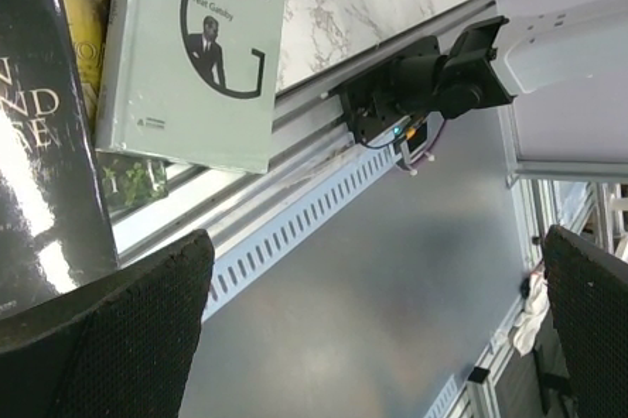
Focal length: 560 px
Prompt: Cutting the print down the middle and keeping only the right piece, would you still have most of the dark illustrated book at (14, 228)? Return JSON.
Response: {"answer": "no"}

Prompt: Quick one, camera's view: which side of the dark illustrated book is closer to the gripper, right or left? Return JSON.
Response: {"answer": "right"}

